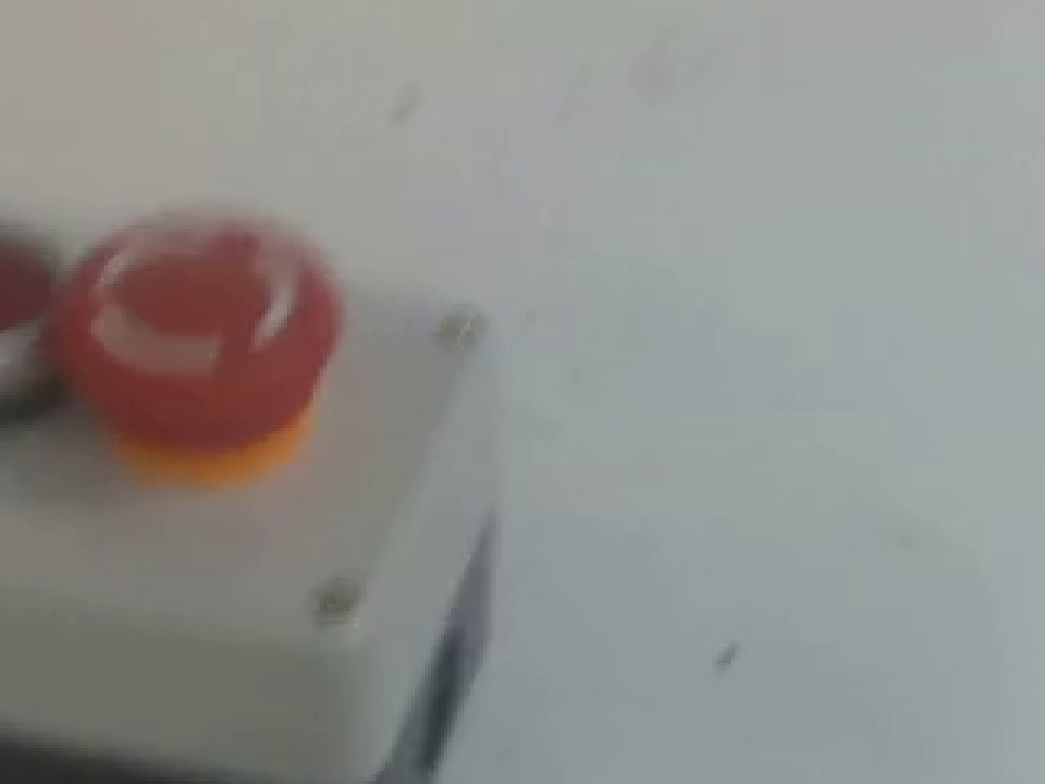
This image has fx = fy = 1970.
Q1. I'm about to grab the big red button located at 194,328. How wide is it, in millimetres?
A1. about 38 millimetres

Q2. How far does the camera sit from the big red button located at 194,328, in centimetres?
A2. about 27.1 centimetres

